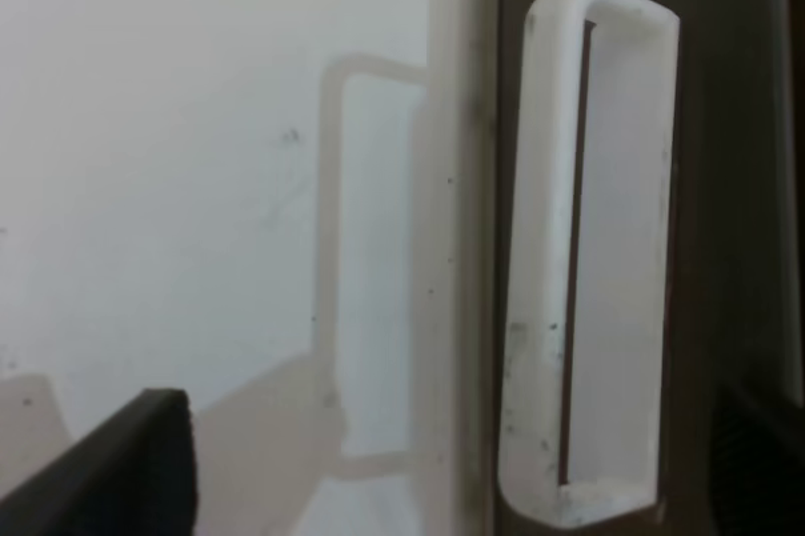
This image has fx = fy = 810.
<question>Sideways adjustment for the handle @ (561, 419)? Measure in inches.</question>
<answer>right: 0.8 in</answer>
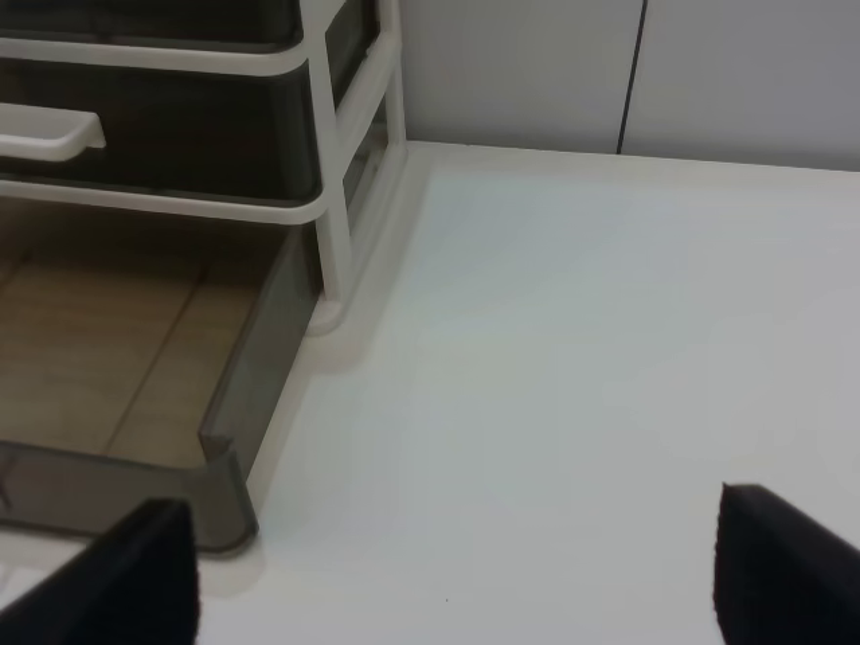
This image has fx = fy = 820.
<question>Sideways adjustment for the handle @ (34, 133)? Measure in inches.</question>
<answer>left: 7.8 in</answer>
